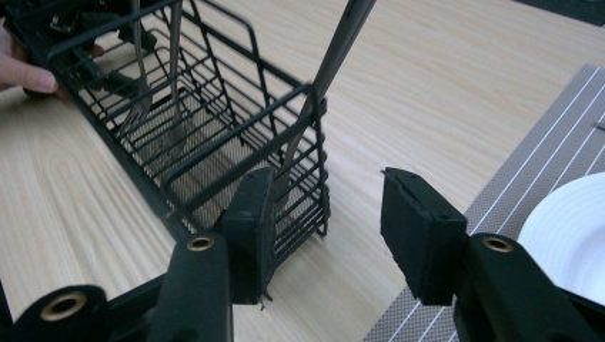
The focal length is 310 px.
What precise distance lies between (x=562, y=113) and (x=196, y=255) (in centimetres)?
34.6

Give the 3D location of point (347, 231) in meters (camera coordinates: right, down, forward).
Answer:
(0.034, 0.046, 0.234)

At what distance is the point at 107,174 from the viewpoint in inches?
11.22

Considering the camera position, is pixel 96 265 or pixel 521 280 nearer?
pixel 521 280

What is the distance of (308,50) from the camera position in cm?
36.7

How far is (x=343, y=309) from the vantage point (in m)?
0.204

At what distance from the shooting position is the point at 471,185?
24.8 cm

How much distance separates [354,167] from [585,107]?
22.2 centimetres

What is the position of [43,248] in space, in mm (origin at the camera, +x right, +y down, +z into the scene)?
(-207, 63, 247)

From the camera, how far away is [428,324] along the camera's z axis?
0.194 m

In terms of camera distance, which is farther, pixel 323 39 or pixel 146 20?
pixel 146 20

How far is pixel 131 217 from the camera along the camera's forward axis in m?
0.257

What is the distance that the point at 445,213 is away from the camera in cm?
7.1

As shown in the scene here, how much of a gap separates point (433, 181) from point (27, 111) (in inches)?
17.00

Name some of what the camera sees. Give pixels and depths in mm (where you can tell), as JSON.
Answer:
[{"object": "leaning handle", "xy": [336, 50], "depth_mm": 109}, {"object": "caddy", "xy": [214, 136]}]

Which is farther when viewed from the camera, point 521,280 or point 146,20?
point 146,20

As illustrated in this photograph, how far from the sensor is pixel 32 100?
0.357 m

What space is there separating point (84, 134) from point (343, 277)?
0.294 m
